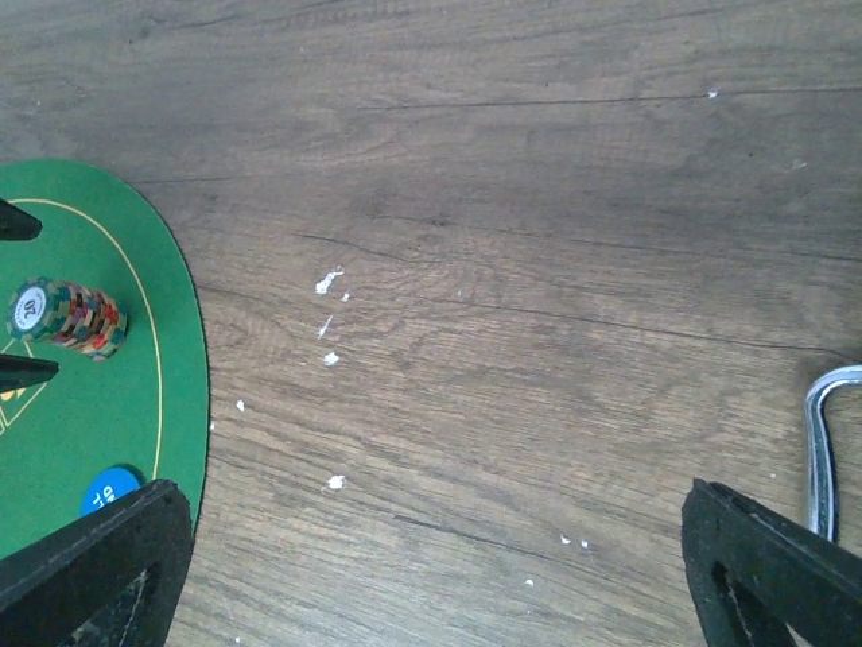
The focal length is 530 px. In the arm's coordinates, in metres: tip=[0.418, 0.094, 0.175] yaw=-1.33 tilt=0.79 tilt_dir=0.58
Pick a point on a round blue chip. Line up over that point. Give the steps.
Round blue chip: at (115, 481)
Going straight down, the gripper lands at: (547, 496)
Error right in the image ≈ -0.257 m
Error up in the image ≈ 0.005 m
Image right, in the arm's axes = (cos(yaw), sin(yaw)) = (cos(-1.33), sin(-1.33)) = (0.238, -0.971)
Image up, in the arm's axes = (-sin(yaw), cos(yaw)) = (0.971, 0.238)
Move = error right × image right + error up × image up = -0.257 × (0.238, -0.971) + 0.005 × (0.971, 0.238) = (-0.056, 0.251) m
Goal = tip + move = (0.418, 0.094) + (-0.056, 0.251) = (0.362, 0.345) m
Distance to move = √((-0.056)² + 0.251²) = 0.257 m
Lined up to begin with (within 0.02 m)? 0.257 ≥ 0.02, so no
